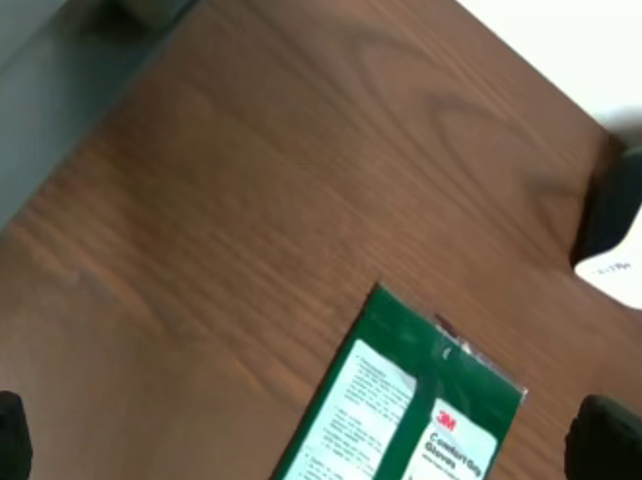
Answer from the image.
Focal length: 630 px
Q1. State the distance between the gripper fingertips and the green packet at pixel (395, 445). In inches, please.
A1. 13.3 inches

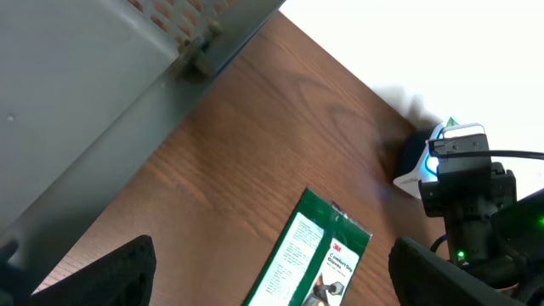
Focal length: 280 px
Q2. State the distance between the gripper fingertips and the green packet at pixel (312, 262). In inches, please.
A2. 13.3 inches

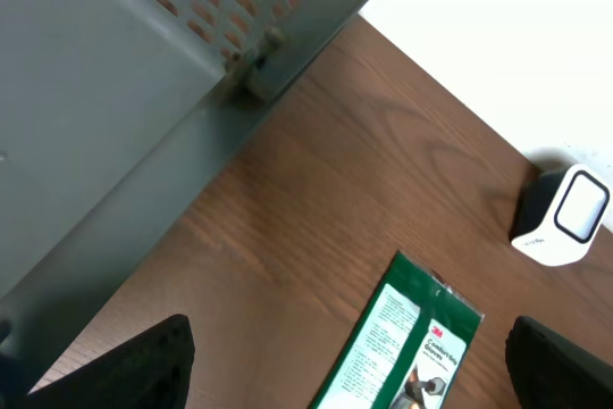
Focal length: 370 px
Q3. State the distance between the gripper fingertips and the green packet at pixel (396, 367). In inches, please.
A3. 13.1 inches

